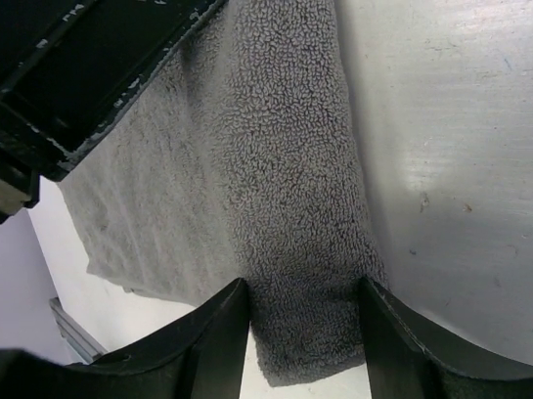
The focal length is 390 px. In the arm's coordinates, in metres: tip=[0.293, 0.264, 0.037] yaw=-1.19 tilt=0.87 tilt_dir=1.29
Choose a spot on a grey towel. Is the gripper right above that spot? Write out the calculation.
Grey towel: at (225, 178)
Where the gripper would land: (304, 287)
Offset right in the picture ≈ -0.024 m
Offset up in the picture ≈ 0.041 m
Picture right, in the arm's axes = (cos(yaw), sin(yaw)) = (cos(-1.19), sin(-1.19)) = (0.372, -0.928)
Picture up, in the arm's axes = (-sin(yaw), cos(yaw)) = (0.928, 0.372)
Move = offset right × picture right + offset up × picture up = -0.024 × (0.372, -0.928) + 0.041 × (0.928, 0.372) = (0.029, 0.038) m
Goal = tip + move = (0.293, 0.264) + (0.029, 0.038) = (0.322, 0.302) m
Length of the move = √(0.029² + 0.038²) = 0.048 m
Lined up (within 0.02 m)? 0.048 ≥ 0.02, so no
